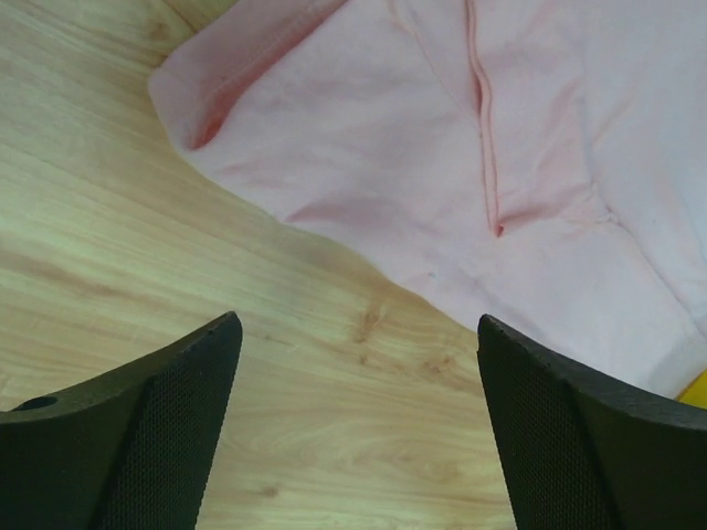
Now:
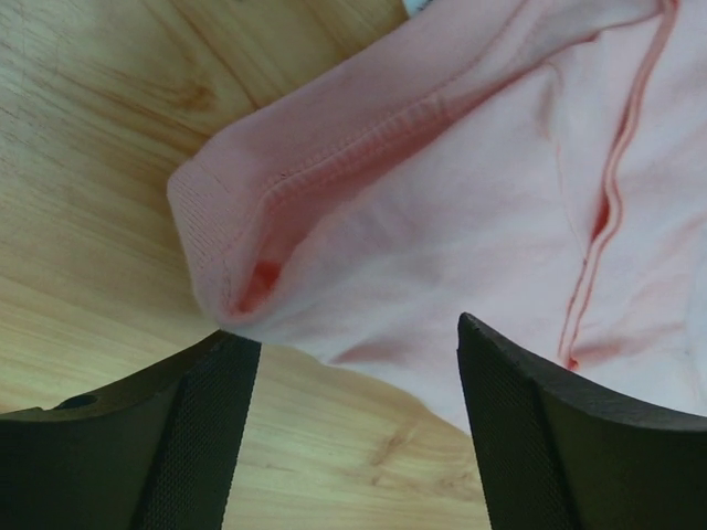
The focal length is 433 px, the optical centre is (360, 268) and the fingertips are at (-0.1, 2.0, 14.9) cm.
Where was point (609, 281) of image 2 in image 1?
[508, 151]
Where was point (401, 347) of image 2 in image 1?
[345, 210]
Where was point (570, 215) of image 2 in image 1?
[451, 92]
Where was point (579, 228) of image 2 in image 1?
[463, 103]
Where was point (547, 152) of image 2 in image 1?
[409, 40]
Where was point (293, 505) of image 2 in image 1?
[297, 380]
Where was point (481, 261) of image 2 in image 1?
[386, 134]
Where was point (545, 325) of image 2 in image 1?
[467, 196]
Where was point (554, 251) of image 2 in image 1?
[447, 124]
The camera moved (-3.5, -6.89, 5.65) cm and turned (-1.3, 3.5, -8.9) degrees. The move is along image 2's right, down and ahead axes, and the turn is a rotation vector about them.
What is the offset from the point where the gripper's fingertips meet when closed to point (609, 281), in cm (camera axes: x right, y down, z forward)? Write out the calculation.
Same point in image 1: (508, 151)
Lens distortion: small
Corrected for the turn = (508, 151) rotated by (1.3, -3.5, 8.9) degrees = (497, 165)
Disparity in y = 165 - 281 = -116 px
Pixels from centre = 165 - 268 = -103 px
Depth = (focal length × move down - pixels from centre × move ahead) / disparity = (433 × (-6.89) - (-103) × 5.65) / (-116) = (-2983.37 - (-581.95)) / (-116) = -2401.42 / (-116) = 20.7 cm
Right of the camera = (x - centre x) × depth / focal length = (609 - 360) × 20.7 / 433 = 11.9 cm
Down from the camera = (y - centre y) × depth / focal length = (281 - 268) × 20.7 / 433 = 0.6 cm
Offset = (right, down, depth) - fingertips = (11.9, 0.6, 20.7) - (-0.1, 2.0, 14.9) = (12.0, -1.4, 5.8) cm
Between the fingers? no
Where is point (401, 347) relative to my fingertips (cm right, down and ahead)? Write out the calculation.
Same point in image 1: (345, 210)
Lens distortion: small
Corrected for the turn = (345, 210) rotated by (1.3, -3.5, 8.9) degrees = (328, 196)
Disparity in y = 196 - 347 = -151 px
Pixels from centre = 196 - 268 = -72 px
Depth = (focal length × move down - pixels from centre × move ahead) / disparity = (433 × (-6.89) - (-72) × 5.65) / (-151) = (-2983.37 - (-406.8)) / (-151) = -2576.57 / (-151) = 17.1 cm
Right of the camera = (x - centre x) × depth / focal length = (401 - 360) × 17.1 / 433 = 1.6 cm
Down from the camera = (y - centre y) × depth / focal length = (347 - 268) × 17.1 / 433 = 3.1 cm
Offset = (right, down, depth) - fingertips = (1.6, 3.1, 17.1) - (-0.1, 2.0, 14.9) = (1.7, 1.1, 2.2) cm
Between the fingers? no
